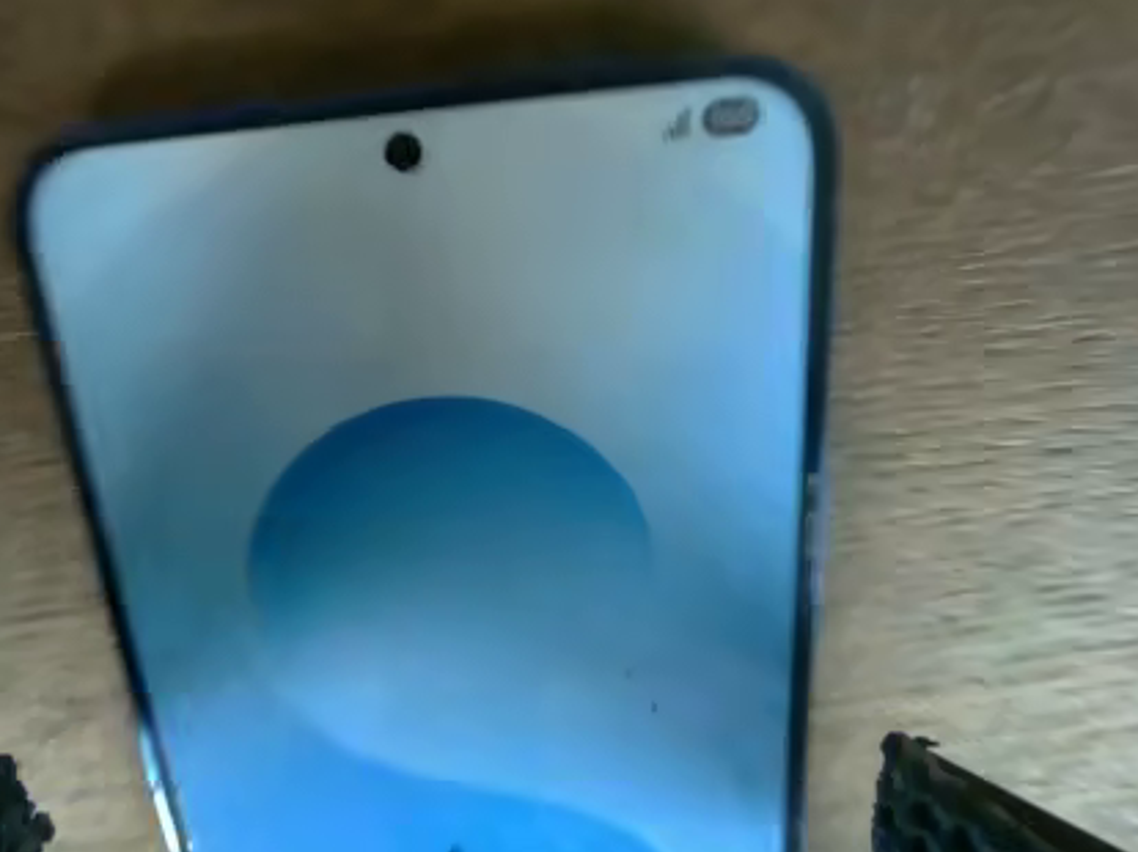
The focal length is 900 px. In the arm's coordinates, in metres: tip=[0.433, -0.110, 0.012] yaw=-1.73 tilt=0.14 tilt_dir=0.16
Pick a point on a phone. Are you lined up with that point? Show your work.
Phone: pixel (441, 540)
Where the gripper would land: (453, 756)
Gap right in the picture ≈ -0.001 m
Gap up in the picture ≈ 0.027 m
Picture right, in the arm's axes = (cos(yaw), sin(yaw)) = (cos(-1.73), sin(-1.73)) = (-0.159, -0.987)
Picture up, in the arm's axes = (-sin(yaw), cos(yaw)) = (0.987, -0.159)
Move = gap right · picture right + gap up · picture up = -0.001 · (-0.159, -0.987) + 0.027 · (0.987, -0.159) = (0.027, -0.003) m
New position = tip + move = (0.433, -0.110) + (0.027, -0.003) = (0.460, -0.113) m
Distance to move = √(0.027² + (-0.003)²) = 0.027 m
Lined up (within 0.02 m)? 0.027 ≥ 0.02, so no
